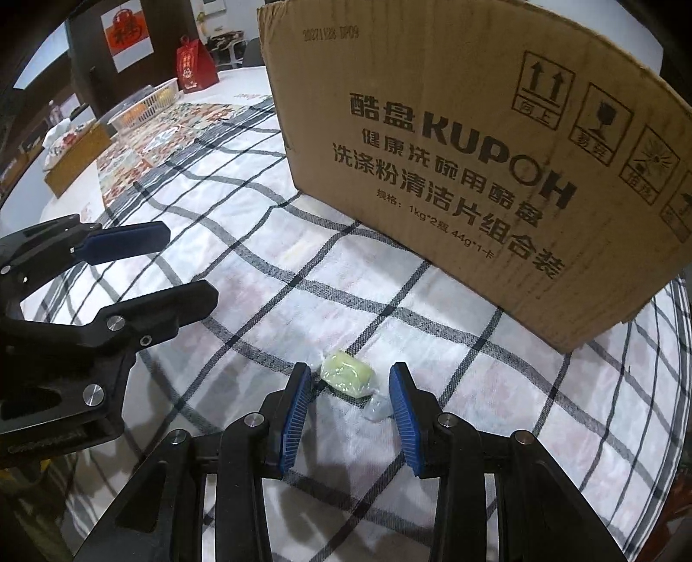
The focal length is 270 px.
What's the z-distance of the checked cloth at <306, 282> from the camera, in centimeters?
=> 16.3 cm.
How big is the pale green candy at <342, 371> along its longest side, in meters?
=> 0.026 m.
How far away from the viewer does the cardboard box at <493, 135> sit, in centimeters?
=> 7.3 cm.
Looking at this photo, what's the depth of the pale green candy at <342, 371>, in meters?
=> 0.125 m.
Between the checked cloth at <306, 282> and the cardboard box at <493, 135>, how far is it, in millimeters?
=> 129 mm.
